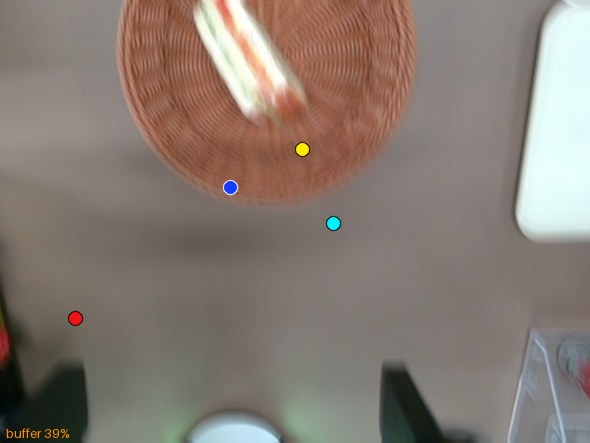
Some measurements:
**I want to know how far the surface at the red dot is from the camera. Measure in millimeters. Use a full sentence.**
In camera coordinates, the surface at the red dot has a depth of 656 mm.

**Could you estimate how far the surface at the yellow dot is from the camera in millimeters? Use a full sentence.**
The z-distance from the camera to the surface at the yellow dot is 563 mm.

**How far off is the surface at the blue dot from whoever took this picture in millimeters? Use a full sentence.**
From where the picture was taken, the surface at the blue dot is about 541 mm away.

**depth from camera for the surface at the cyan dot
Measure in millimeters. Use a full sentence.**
From the lens, the surface at the cyan dot is about 613 mm away.

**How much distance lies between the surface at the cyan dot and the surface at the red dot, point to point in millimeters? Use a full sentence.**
The 3D distance between the surface at the cyan dot and the surface at the red dot comes to 363 mm.

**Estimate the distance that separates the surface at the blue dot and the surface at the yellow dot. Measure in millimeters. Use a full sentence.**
In the real scene, the surface at the blue dot and the surface at the yellow dot are separated by 91 mm, point to point.

